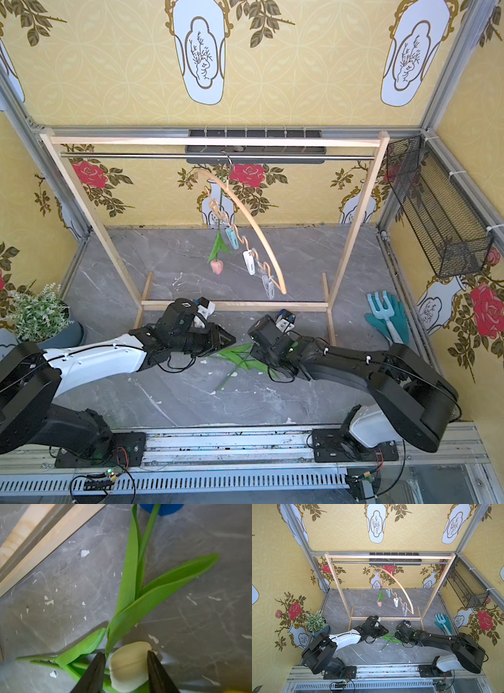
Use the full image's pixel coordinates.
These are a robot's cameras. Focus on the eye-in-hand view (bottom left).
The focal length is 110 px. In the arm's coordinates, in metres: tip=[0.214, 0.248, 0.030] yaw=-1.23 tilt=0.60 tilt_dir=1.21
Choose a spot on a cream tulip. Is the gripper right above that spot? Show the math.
Cream tulip: at (128, 666)
Spot straight below the gripper: (125, 656)
Gap right in the picture ≈ 0.005 m
Gap up in the picture ≈ -0.006 m
Picture right, in the arm's axes = (cos(yaw), sin(yaw)) = (cos(-1.23), sin(-1.23)) = (0.334, -0.942)
Picture up, in the arm's axes = (-sin(yaw), cos(yaw)) = (0.942, 0.334)
Move = gap right × picture right + gap up × picture up = 0.005 × (0.334, -0.942) + (-0.006) × (0.942, 0.334) = (-0.004, -0.007) m
New position = tip + move = (0.214, 0.248) + (-0.004, -0.007) = (0.210, 0.241) m
Length of the move = √((-0.004)² + (-0.007)²) = 0.008 m
Lined up (within 0.02 m)? 0.008 < 0.02, so yes
